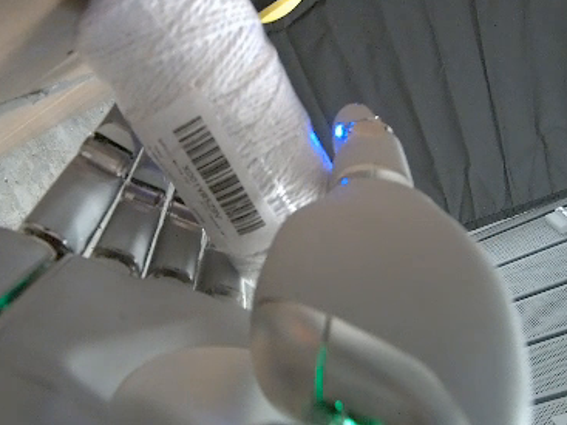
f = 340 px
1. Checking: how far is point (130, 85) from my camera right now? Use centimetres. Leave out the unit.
8.4
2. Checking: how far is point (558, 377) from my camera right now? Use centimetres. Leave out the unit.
146.8
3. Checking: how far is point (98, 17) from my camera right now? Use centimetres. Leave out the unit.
7.6
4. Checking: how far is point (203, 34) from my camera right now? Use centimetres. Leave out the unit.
8.2
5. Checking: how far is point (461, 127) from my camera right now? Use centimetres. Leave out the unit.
97.5
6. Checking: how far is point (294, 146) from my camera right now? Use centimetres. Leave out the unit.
10.1
